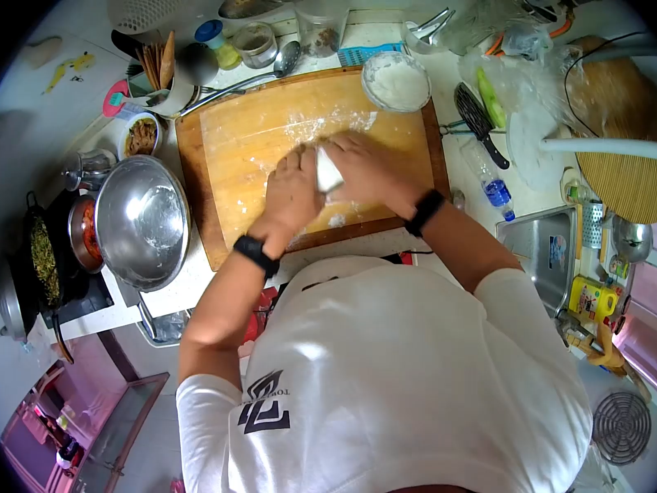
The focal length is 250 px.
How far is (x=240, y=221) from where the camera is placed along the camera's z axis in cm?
49.6

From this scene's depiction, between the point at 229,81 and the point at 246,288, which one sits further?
the point at 229,81

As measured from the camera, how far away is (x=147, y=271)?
20.48 inches

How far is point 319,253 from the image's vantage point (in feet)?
1.889

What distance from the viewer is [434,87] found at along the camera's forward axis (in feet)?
1.602

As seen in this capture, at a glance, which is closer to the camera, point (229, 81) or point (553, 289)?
point (229, 81)

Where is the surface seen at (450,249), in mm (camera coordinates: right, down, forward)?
(168, 3, 322)

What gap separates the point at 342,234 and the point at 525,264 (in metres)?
0.894

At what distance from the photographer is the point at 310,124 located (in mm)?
460

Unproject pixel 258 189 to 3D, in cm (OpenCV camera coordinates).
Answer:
(-14.0, -11.4, 48.3)

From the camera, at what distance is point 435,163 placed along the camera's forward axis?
498 mm

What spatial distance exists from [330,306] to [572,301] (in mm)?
1078

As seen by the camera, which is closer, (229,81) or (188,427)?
(188,427)

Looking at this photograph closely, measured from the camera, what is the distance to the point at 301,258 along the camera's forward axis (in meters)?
0.571

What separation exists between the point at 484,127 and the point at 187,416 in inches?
30.79

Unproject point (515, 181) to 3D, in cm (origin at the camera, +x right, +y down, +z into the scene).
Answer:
(50.6, -19.0, 53.8)

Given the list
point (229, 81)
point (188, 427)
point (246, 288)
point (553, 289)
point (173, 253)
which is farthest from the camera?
point (553, 289)

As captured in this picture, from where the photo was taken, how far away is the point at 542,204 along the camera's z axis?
22.44 inches

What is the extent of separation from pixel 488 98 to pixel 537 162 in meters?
0.244

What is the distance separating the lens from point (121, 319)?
0.582 metres

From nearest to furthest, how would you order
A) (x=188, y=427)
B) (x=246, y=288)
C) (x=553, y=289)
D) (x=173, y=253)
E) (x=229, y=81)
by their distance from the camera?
(x=188, y=427) < (x=246, y=288) < (x=229, y=81) < (x=173, y=253) < (x=553, y=289)

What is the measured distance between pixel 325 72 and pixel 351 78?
5.6 centimetres

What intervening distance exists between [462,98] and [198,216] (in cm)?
67.5
